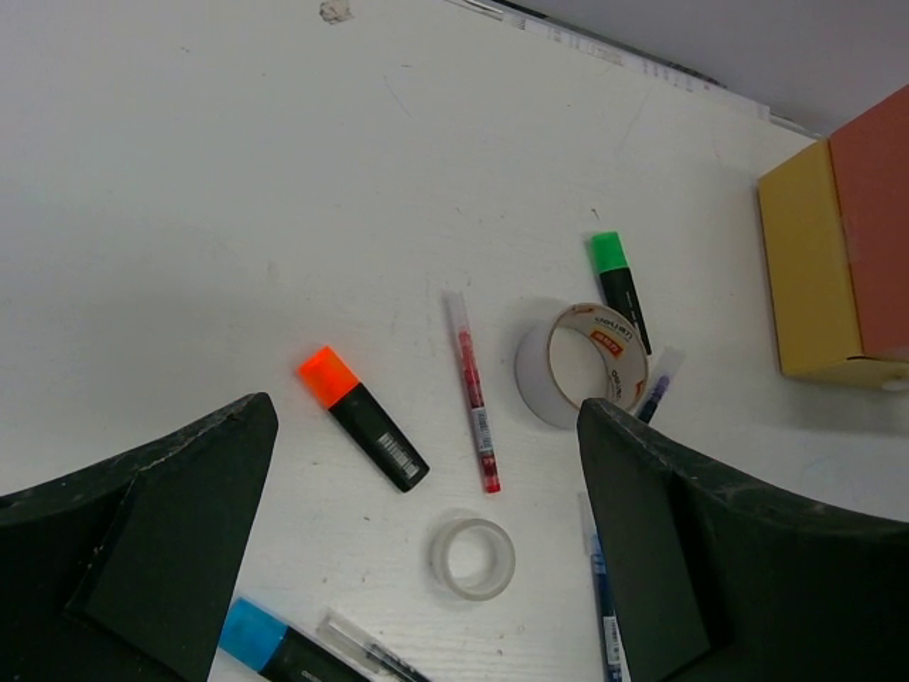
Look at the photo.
**How far must the jaws travel forward to reach the level of the orange-capped highlighter? Answer in centimeters. Digits only.**
11.9

**How far left or right of the fingertips is the orange-capped highlighter? Answer in centimeters. Digits only. Use signs: + is right.**
-6.3

